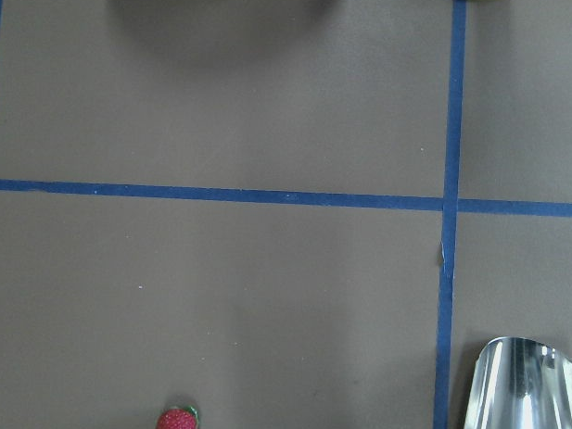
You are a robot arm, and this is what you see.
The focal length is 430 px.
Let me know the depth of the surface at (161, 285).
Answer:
35.5 centimetres
